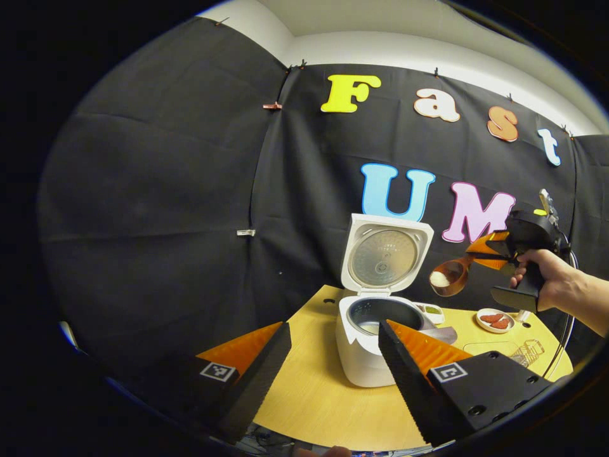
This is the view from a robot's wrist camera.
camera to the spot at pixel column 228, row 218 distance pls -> About 0.864 m
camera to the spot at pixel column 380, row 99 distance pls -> About 0.781 m
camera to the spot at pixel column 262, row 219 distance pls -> About 0.996 m
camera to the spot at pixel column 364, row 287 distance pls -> About 0.567 m
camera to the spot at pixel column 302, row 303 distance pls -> About 1.034 m
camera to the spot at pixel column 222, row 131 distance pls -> About 0.718 m
